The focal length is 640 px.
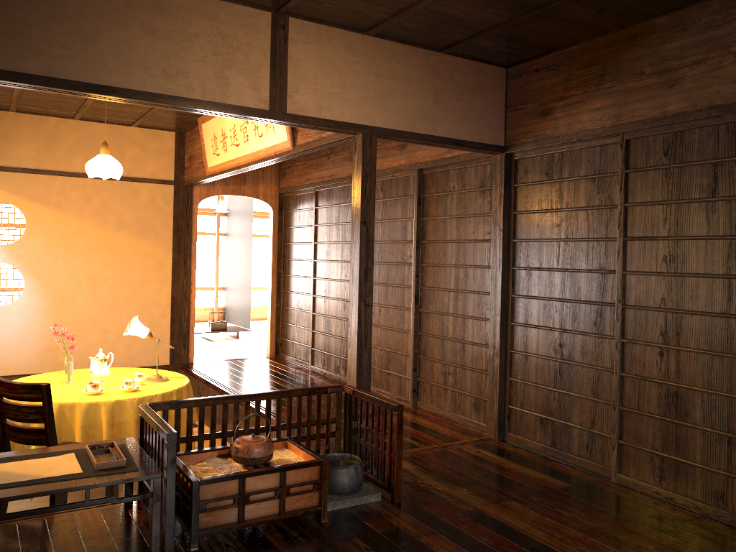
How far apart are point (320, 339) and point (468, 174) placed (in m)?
2.75

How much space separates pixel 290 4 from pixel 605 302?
2.47 m

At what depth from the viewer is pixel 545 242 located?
4.19 metres

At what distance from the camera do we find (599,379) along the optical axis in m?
3.81

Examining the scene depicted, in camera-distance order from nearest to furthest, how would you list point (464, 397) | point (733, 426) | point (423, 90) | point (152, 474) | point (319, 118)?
point (152, 474) < point (733, 426) < point (319, 118) < point (423, 90) < point (464, 397)

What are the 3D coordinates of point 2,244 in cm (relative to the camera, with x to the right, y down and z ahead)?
(-897, -33, 1564)

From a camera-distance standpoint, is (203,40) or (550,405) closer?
(203,40)

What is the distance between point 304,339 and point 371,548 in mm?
4554

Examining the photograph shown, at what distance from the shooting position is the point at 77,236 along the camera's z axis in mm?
6582

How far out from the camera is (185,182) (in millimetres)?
7085

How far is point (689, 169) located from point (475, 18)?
4.62ft

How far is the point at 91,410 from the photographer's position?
421cm

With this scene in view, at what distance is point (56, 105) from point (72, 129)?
586 millimetres

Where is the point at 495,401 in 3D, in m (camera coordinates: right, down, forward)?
(0.89, 1.01, 4.46)

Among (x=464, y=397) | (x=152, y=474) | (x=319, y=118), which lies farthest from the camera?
(x=464, y=397)

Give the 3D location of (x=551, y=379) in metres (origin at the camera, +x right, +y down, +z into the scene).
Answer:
(1.19, 0.79, 4.12)

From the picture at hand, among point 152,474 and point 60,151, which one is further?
point 60,151

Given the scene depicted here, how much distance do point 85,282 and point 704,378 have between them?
5770 millimetres

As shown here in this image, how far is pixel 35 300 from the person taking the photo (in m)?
6.39

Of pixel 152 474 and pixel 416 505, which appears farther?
pixel 416 505

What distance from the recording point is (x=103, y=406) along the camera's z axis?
422 cm

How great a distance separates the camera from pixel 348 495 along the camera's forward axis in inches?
127

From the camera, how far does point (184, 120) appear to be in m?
6.52
